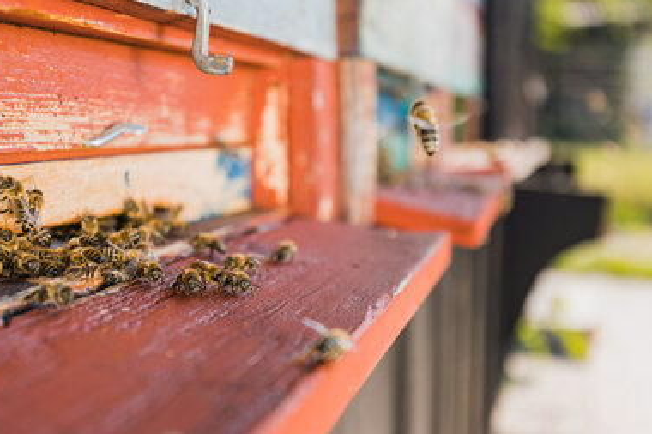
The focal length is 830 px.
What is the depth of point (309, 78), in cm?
61.6
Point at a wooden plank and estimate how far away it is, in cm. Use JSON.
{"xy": [359, 138], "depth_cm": 69.3}
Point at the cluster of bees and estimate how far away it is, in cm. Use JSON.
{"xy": [103, 247], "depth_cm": 42.4}
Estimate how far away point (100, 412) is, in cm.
30.6
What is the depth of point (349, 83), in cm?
66.7
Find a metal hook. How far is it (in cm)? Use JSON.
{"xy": [203, 38], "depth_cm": 43.9}
